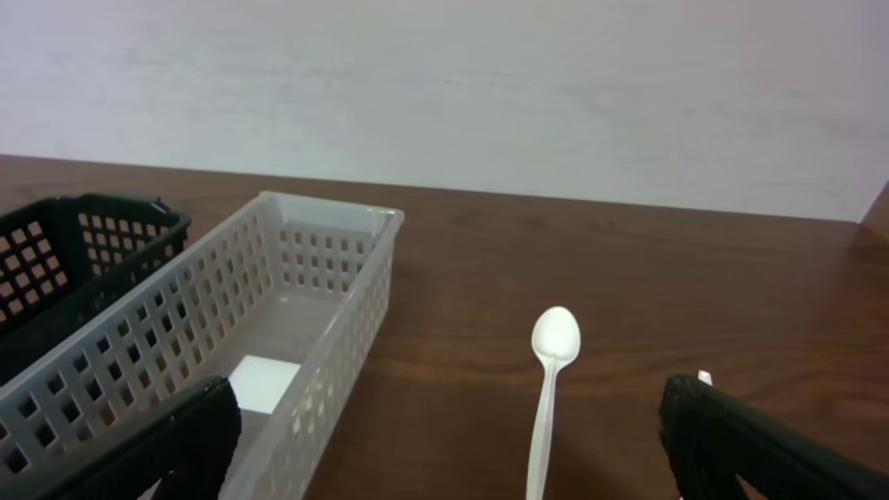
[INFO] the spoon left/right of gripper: Right.
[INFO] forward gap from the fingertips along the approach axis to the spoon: 9.2 inches.
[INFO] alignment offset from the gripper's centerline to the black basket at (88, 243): 11.3 inches left, 3.0 inches down.
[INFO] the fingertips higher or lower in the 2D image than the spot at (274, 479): Higher.
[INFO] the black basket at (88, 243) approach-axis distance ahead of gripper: 10.1 inches.
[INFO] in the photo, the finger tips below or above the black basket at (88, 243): Below.
